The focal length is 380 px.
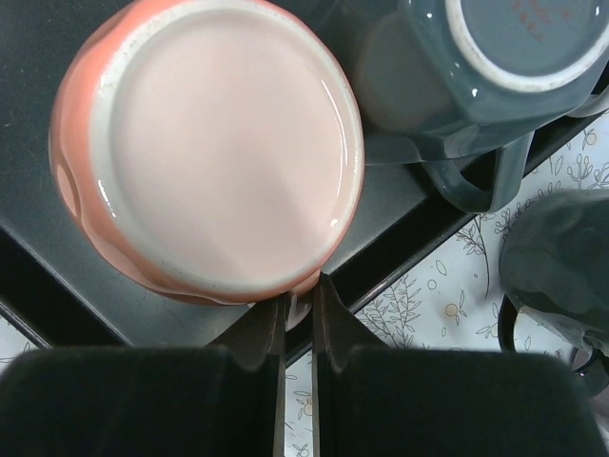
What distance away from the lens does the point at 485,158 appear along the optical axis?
0.205 meters

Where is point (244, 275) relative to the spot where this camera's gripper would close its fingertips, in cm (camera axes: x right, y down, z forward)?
(-1.5, -0.8, -4.8)

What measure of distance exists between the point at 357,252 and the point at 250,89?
0.427 feet

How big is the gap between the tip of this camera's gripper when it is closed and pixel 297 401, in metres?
0.108

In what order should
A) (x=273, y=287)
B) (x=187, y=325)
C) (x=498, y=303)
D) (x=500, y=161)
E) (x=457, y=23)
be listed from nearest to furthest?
1. (x=457, y=23)
2. (x=273, y=287)
3. (x=500, y=161)
4. (x=187, y=325)
5. (x=498, y=303)

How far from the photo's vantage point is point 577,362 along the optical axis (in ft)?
0.803

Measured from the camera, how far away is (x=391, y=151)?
13.5cm

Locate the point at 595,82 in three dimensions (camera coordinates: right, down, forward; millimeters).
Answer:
(74, -38, 95)

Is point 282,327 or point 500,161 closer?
point 282,327

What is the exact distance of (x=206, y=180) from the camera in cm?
9.4

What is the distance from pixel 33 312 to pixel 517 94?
0.202 metres

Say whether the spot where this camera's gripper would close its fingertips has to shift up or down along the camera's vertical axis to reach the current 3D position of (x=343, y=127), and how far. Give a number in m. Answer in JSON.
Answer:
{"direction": "up", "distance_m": 0.049}

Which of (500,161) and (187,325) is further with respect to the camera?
(187,325)

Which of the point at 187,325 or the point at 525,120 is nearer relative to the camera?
the point at 525,120

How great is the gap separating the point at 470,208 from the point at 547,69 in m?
0.098

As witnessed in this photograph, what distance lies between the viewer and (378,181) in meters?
0.203

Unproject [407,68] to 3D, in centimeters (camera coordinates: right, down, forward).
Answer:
(2.6, -4.1, 9.2)

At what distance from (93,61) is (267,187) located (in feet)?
0.159

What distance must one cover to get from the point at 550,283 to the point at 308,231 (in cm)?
14.8

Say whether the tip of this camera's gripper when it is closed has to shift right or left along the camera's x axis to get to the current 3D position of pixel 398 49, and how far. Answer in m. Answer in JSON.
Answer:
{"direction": "right", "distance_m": 0.024}

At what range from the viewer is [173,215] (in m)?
0.093

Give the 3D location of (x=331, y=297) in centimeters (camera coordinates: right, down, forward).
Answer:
(0.8, 2.0, 11.4)

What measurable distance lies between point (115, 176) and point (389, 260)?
142mm

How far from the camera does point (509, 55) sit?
8.6cm

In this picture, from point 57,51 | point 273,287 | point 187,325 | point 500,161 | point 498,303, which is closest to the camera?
point 273,287

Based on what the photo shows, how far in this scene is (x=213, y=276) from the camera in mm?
98

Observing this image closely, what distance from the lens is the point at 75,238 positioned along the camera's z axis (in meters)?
0.180
